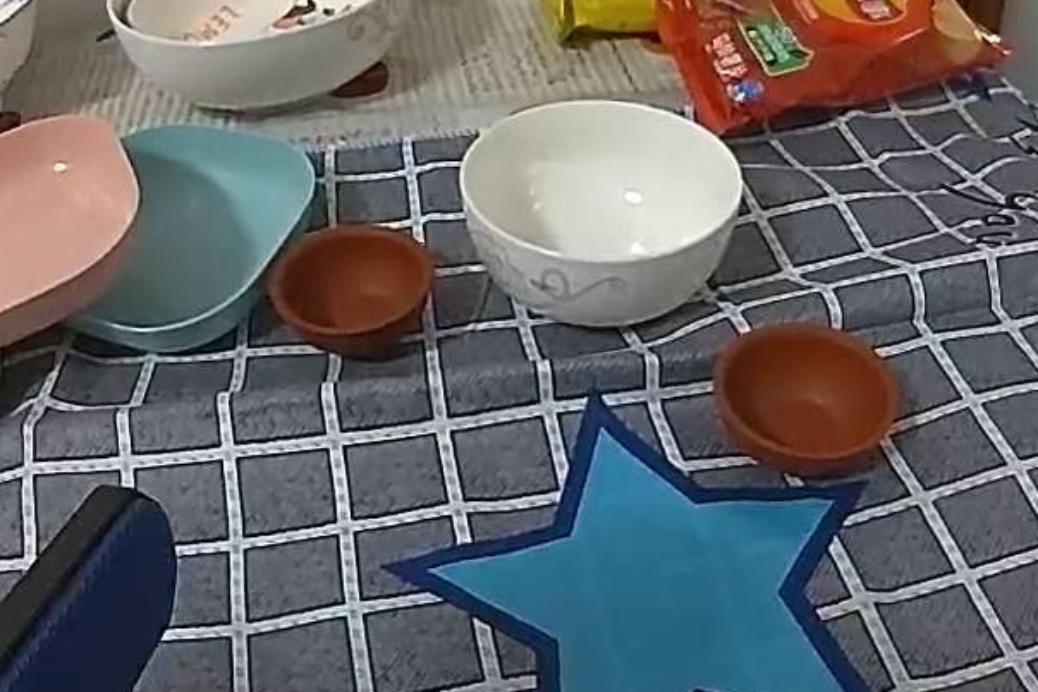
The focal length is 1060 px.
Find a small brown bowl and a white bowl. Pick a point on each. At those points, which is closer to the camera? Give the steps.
Small brown bowl: pixel (810, 402), depth ~ 41.9 cm
White bowl: pixel (600, 215), depth ~ 50.1 cm
Depths: 41.9 < 50.1
Closer to the camera: small brown bowl
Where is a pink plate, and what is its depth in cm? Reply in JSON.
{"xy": [7, 230], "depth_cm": 45.0}
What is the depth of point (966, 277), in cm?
47.0
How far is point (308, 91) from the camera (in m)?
0.587
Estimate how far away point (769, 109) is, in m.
0.568
